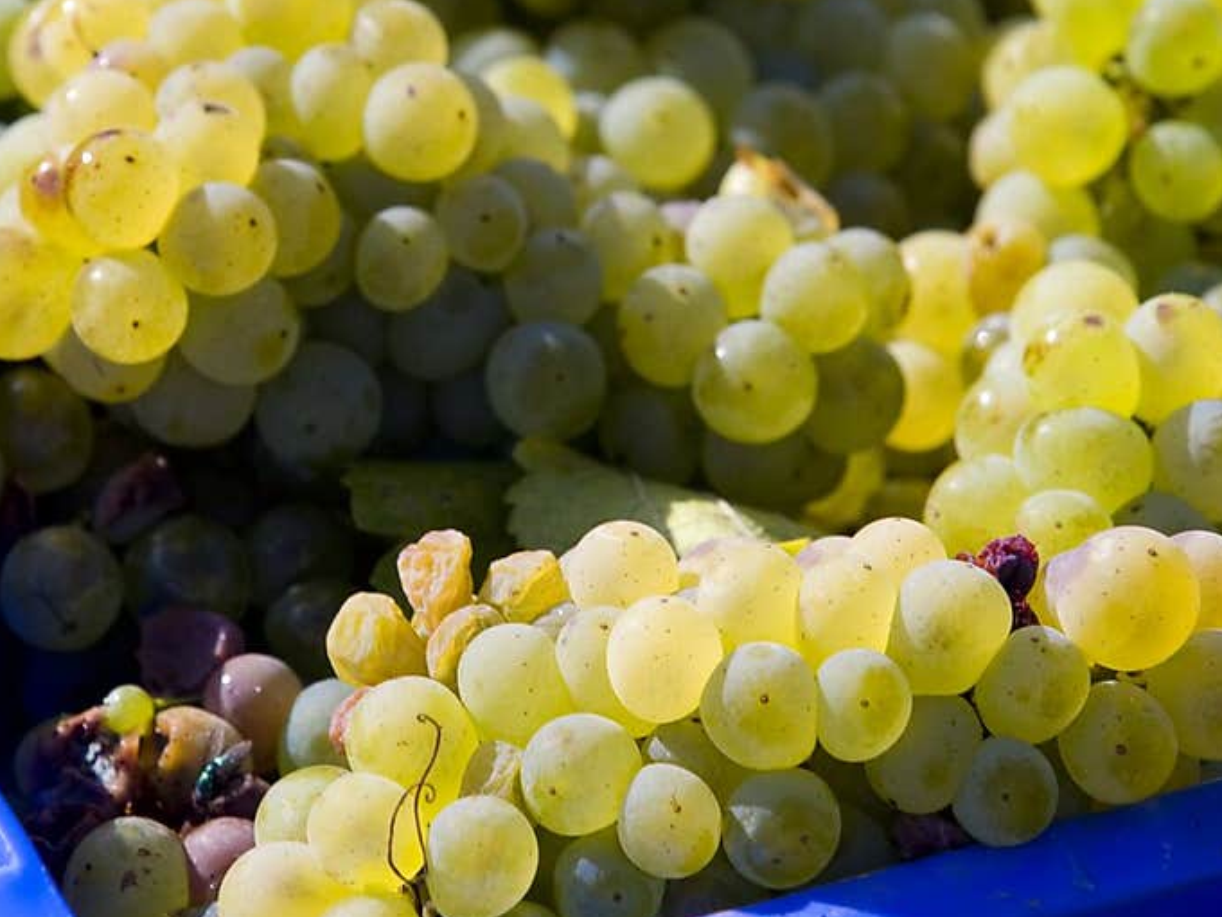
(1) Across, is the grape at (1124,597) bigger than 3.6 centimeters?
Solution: No
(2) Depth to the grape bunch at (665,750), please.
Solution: Around 47.2 centimeters.
